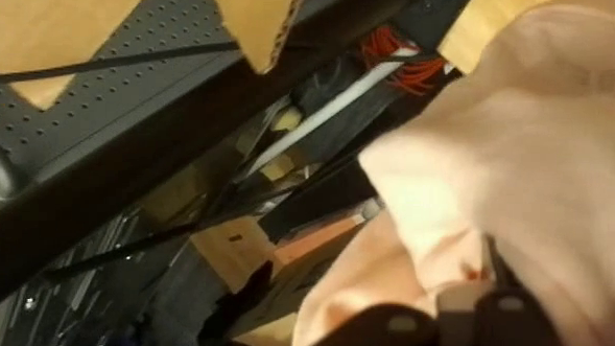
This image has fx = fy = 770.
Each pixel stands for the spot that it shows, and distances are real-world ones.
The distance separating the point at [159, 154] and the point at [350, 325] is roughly 22.5 centimeters.
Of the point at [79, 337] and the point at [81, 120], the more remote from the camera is the point at [79, 337].
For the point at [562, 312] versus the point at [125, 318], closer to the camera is the point at [562, 312].
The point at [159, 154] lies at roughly 33.2 centimeters from the camera.
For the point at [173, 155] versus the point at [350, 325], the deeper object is the point at [173, 155].
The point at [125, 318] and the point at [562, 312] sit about 253.9 centimeters from each other.
